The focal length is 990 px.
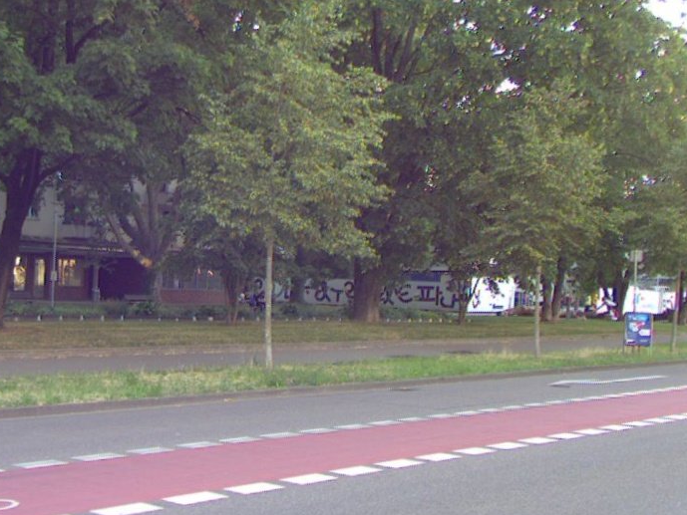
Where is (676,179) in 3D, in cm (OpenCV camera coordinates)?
(1014, -231, 3529)

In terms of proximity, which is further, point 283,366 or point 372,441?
point 283,366

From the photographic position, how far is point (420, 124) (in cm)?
2971

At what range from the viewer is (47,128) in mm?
18004

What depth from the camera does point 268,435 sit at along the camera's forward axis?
1092cm

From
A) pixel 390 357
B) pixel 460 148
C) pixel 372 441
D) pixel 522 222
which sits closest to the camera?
pixel 372 441

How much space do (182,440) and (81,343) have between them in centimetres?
1118

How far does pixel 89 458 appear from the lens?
28.9 ft

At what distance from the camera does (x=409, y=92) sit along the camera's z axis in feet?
89.2

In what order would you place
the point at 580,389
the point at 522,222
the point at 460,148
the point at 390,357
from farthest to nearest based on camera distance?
the point at 460,148
the point at 522,222
the point at 390,357
the point at 580,389

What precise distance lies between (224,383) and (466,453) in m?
6.23

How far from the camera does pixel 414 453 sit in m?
10.1

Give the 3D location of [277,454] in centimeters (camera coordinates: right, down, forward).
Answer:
(-62, 182, 957)

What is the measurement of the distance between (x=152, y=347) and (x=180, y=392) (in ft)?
24.3

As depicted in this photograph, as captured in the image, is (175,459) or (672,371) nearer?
(175,459)

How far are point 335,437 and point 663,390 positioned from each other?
9730 mm

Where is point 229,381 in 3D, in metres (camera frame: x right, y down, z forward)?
(-1.82, 1.92, 16.14)

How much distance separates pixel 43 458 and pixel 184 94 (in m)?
11.0

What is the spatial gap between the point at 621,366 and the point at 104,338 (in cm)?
1257

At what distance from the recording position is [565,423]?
13.3 meters

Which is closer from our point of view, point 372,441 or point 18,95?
point 372,441

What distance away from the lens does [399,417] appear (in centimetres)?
1320

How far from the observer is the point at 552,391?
18.3 metres
